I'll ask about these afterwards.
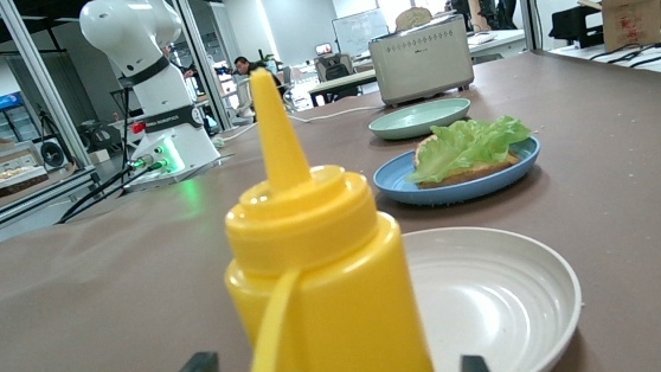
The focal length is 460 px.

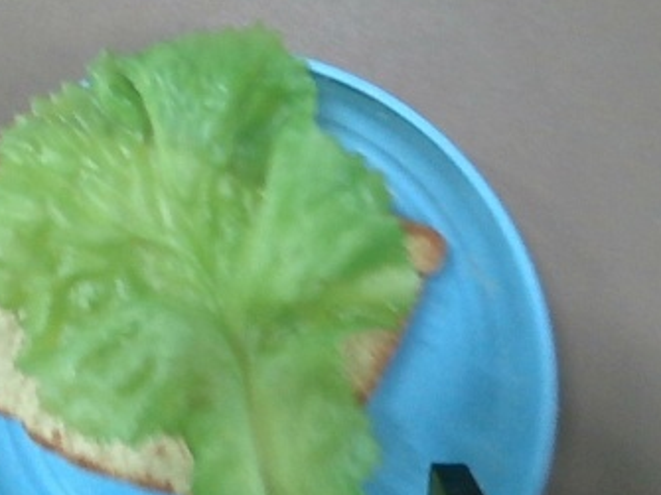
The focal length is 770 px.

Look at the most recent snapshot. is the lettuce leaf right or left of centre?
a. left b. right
a
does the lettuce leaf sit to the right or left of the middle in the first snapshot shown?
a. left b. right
b
